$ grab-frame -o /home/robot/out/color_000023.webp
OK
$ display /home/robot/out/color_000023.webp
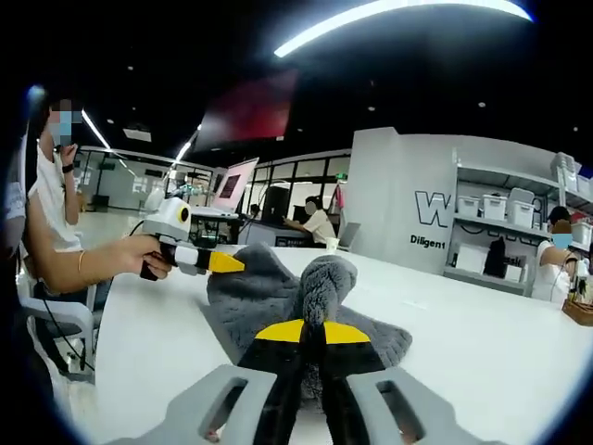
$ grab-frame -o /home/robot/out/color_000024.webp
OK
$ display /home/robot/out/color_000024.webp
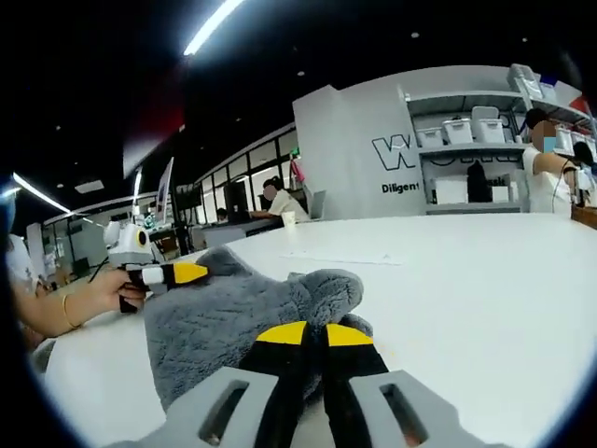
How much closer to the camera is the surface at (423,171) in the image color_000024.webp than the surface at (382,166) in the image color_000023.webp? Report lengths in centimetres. 59
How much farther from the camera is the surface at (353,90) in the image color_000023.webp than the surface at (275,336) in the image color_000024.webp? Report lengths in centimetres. 198
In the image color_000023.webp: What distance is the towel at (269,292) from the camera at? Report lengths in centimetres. 24
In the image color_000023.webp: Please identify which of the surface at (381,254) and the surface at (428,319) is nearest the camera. surface at (428,319)
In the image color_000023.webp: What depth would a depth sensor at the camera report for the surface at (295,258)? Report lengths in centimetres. 79
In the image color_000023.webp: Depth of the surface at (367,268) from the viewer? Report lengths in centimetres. 83
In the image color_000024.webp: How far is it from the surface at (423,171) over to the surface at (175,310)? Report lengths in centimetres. 263
